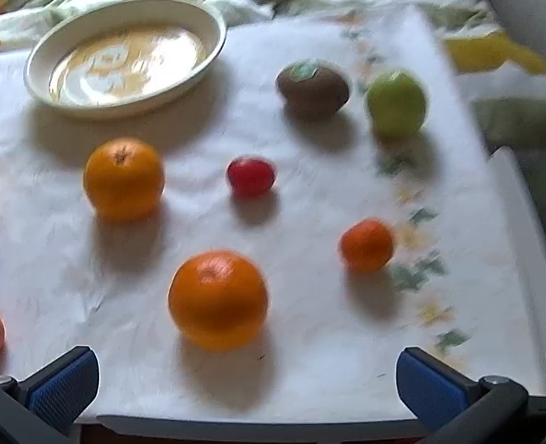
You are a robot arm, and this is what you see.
Say whether the surface at (260, 137) sits closer to the lens than the surface at (189, 383) does. (Y/N)
=> N
Roughly how far is the surface at (260, 137) from the surface at (26, 24) in the actual scene?
=> Roughly 27.4 in
What distance is the surface at (160, 399) from the camera at?
=> Roughly 9.6 in
Compare the surface at (511, 185) with the surface at (284, 413): which one is closer to the camera?
=> The surface at (284, 413)
Compute the depth of the surface at (26, 24) in camera coordinates.
=> Roughly 30.2 in
How far back from the lens is the surface at (400, 14)?
=> Roughly 18.9 in
